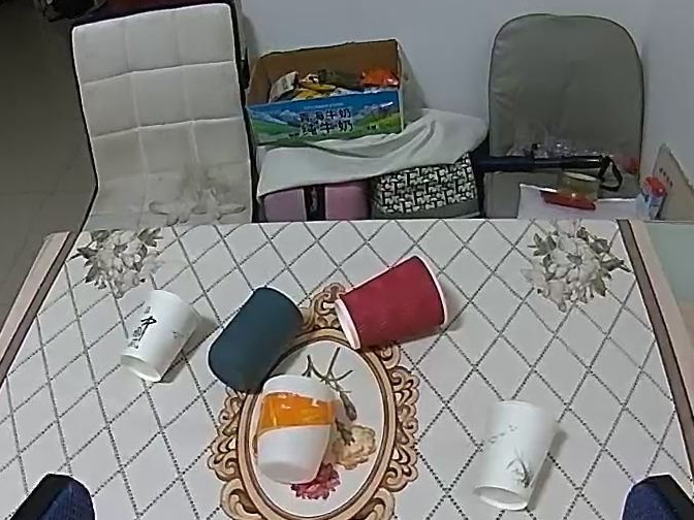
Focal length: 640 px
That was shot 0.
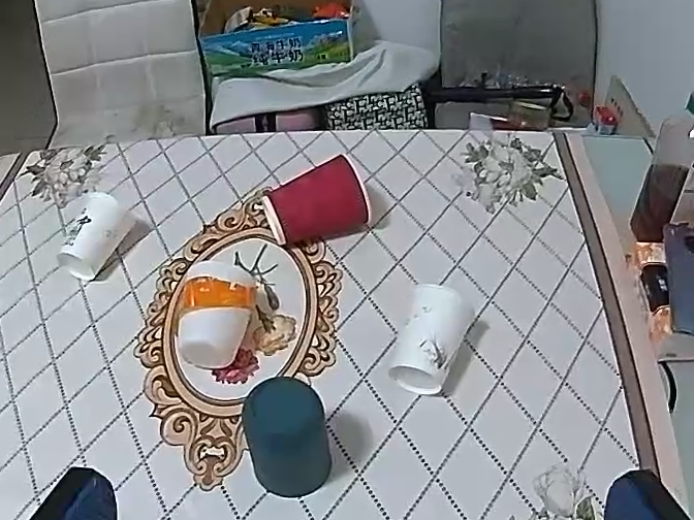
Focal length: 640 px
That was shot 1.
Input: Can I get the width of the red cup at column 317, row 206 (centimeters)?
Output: 10.5
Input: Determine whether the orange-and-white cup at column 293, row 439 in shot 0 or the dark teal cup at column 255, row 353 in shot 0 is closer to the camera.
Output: orange-and-white cup
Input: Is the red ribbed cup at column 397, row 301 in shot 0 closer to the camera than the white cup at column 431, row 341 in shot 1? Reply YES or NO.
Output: NO
